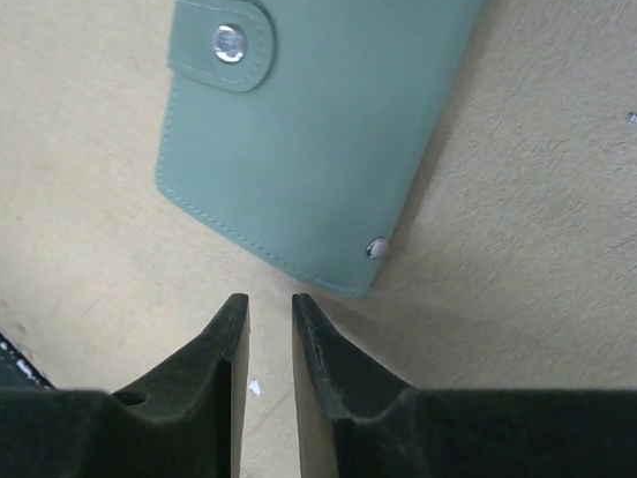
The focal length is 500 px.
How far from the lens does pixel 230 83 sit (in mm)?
133

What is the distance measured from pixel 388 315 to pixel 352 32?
7.7 centimetres

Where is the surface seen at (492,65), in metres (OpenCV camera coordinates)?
(0.039, -0.040, 0.119)

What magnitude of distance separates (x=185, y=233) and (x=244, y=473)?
0.325 feet

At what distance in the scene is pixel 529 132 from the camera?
119mm

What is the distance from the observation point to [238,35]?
127 millimetres

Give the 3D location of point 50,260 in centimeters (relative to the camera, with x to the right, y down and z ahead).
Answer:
(-13.1, 1.0, 23.2)

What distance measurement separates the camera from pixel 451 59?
11.3 centimetres

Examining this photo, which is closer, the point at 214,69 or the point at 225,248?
the point at 214,69

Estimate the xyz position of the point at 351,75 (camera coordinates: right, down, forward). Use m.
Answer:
(0.007, -0.038, 0.120)

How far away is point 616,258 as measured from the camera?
116mm

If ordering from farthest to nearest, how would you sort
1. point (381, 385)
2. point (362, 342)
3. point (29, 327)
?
point (29, 327) > point (362, 342) > point (381, 385)

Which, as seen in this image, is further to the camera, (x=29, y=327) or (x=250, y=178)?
(x=29, y=327)

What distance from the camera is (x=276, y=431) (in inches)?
7.15

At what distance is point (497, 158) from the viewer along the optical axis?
0.405ft

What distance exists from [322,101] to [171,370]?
0.074m

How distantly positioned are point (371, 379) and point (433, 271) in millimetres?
60

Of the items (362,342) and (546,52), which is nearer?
(546,52)

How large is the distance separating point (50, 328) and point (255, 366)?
13.5 centimetres

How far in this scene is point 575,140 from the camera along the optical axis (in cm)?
11.5

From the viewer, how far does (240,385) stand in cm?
11.5

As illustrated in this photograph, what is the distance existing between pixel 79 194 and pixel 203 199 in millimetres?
89

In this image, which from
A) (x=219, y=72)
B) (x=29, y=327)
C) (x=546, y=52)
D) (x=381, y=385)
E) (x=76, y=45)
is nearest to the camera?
(x=381, y=385)
